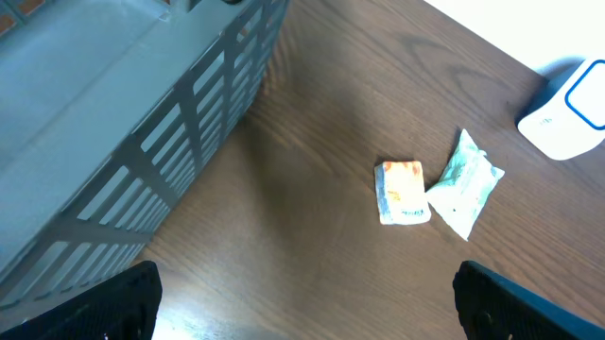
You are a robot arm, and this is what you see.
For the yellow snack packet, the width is 6 cm.
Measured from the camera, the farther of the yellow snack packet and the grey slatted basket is the yellow snack packet.
